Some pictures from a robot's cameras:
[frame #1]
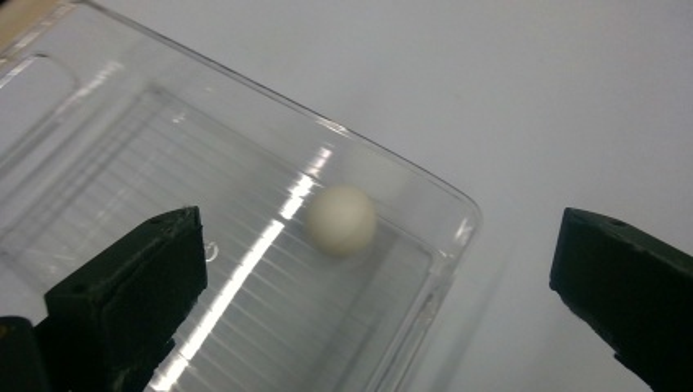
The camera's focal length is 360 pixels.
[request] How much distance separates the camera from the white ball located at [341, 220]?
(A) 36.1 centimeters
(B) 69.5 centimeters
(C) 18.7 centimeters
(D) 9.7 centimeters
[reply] C
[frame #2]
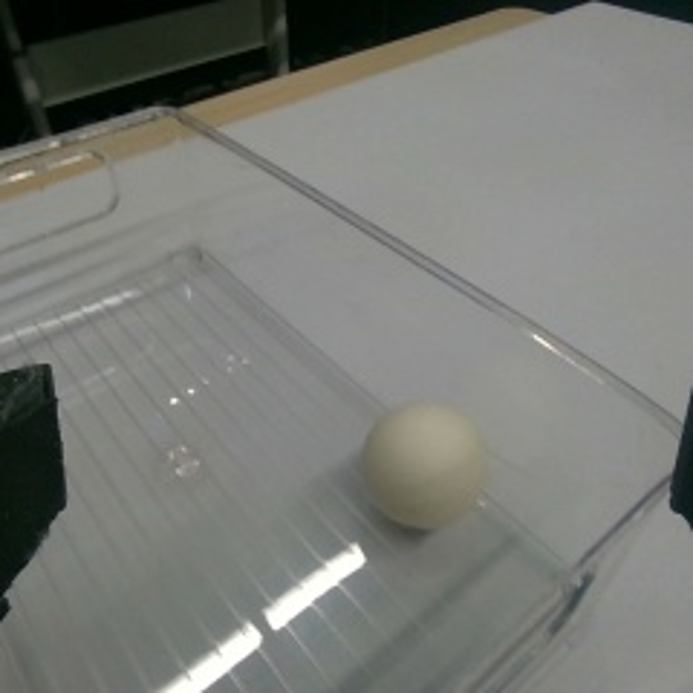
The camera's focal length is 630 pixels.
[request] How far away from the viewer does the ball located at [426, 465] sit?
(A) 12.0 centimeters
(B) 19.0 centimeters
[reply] B
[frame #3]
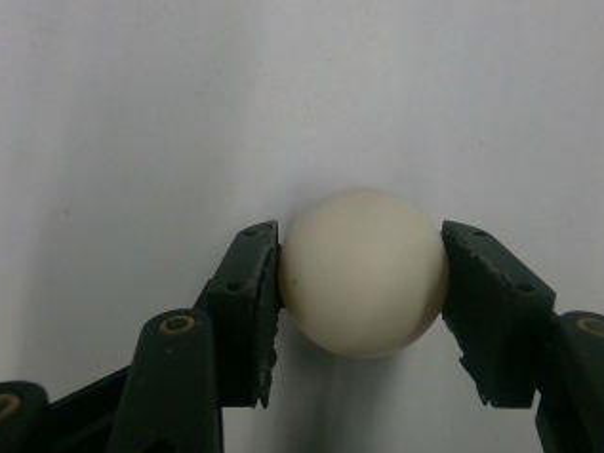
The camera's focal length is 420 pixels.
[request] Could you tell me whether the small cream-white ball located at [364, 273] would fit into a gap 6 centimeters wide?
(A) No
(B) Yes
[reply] B
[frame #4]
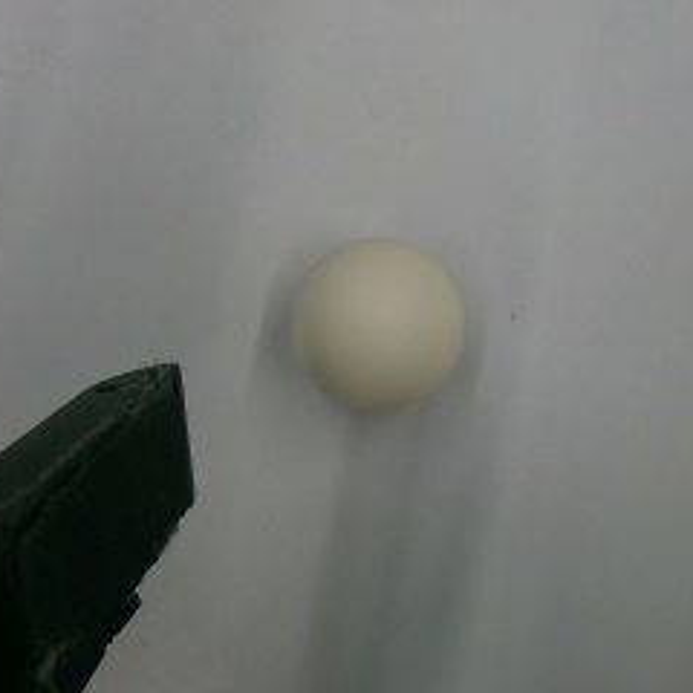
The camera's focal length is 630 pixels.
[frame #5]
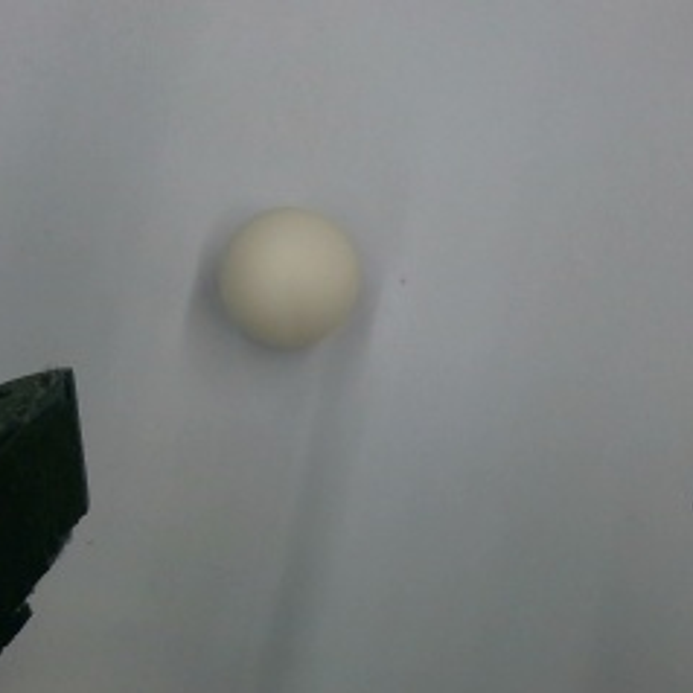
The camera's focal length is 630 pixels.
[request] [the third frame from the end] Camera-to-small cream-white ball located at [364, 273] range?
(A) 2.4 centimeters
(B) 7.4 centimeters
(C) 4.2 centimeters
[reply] B
